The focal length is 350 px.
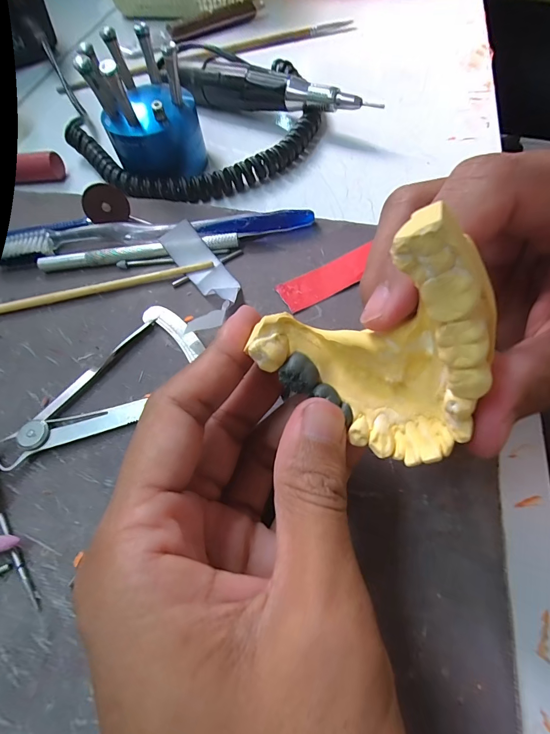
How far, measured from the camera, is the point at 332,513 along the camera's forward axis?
0.085 m

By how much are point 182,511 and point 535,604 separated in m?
0.125

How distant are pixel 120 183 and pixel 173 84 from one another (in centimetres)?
6.6

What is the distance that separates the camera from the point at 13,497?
14.5 centimetres

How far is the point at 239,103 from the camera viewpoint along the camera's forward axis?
259 millimetres

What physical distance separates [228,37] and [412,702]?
493 millimetres

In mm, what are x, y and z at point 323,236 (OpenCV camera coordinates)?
(28, -77, 204)

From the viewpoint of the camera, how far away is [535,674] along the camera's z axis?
0.111m

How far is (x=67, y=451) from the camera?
0.152 m

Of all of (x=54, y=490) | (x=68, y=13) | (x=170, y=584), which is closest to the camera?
(x=170, y=584)

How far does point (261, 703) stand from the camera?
61 millimetres

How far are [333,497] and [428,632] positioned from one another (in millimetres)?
71

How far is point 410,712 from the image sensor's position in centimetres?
10.6

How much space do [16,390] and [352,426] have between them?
6.44 inches

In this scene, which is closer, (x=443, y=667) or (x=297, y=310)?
(x=443, y=667)

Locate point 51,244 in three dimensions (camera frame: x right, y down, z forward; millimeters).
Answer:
(-134, -74, 210)

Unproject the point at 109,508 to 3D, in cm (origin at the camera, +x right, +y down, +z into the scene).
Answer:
(-4.0, 3.4, 8.4)

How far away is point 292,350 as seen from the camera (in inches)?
4.24

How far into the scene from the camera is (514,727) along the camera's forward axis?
103mm

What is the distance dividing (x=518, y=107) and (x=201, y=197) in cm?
114.1

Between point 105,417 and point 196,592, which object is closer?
point 196,592

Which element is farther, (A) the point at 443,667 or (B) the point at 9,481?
(B) the point at 9,481

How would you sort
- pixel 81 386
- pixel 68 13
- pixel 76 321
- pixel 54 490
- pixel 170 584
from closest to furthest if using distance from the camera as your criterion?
pixel 170 584
pixel 54 490
pixel 81 386
pixel 76 321
pixel 68 13
